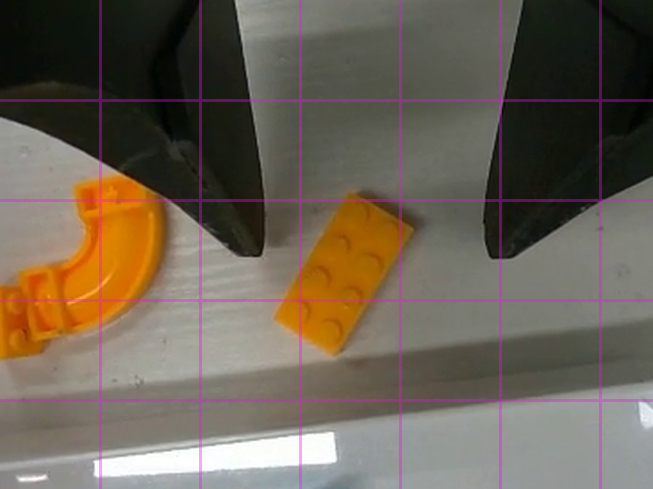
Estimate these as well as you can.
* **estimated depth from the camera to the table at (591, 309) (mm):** 152
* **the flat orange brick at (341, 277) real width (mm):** 16
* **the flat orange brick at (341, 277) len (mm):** 32
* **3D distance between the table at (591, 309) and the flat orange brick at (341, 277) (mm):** 55
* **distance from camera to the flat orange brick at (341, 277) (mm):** 147
